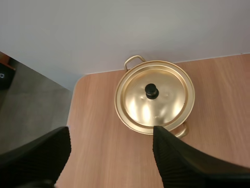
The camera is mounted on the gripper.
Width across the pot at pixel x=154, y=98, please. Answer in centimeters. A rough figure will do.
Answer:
17
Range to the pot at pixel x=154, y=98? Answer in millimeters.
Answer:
317
